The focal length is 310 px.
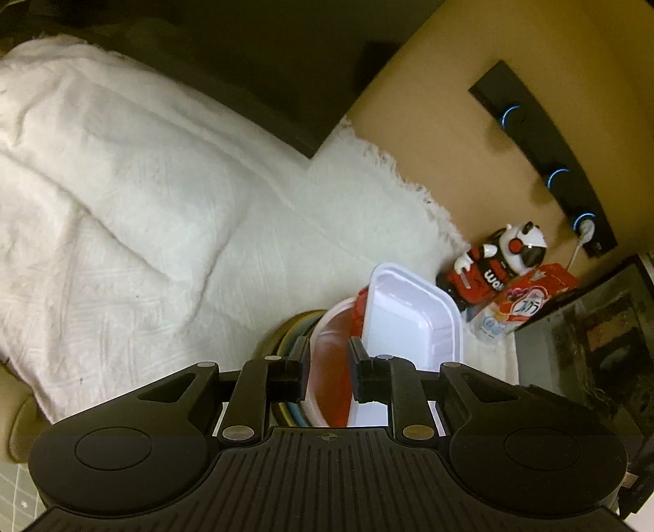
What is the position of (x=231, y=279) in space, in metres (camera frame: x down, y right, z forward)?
(0.005, -0.118, 0.360)

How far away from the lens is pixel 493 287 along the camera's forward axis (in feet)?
1.733

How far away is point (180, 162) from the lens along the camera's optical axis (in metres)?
0.345

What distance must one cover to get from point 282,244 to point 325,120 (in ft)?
0.593

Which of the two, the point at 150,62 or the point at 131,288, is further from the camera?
the point at 150,62

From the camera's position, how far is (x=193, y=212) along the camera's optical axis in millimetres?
338

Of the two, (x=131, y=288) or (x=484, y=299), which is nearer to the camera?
(x=131, y=288)

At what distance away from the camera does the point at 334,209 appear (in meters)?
0.494

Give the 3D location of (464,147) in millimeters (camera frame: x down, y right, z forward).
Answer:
(-227, 238, 478)

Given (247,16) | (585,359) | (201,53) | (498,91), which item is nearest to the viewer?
(247,16)

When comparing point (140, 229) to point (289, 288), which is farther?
point (289, 288)

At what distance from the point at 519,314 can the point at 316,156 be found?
20.18 inches

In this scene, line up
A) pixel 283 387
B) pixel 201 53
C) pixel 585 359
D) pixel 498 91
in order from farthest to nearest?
pixel 585 359, pixel 498 91, pixel 201 53, pixel 283 387

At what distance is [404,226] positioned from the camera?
0.554m

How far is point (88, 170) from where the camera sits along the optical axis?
0.916ft

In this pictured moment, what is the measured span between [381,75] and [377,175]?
0.178 m

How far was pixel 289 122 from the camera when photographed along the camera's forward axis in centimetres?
38.6

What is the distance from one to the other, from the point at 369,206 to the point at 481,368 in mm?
410

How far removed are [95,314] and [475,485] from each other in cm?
33.6

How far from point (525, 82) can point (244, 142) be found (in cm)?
45.8

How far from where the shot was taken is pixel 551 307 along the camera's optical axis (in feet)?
2.002

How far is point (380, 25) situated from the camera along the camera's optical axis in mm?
270

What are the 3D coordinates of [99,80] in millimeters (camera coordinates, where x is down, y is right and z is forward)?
(-291, -345, 293)
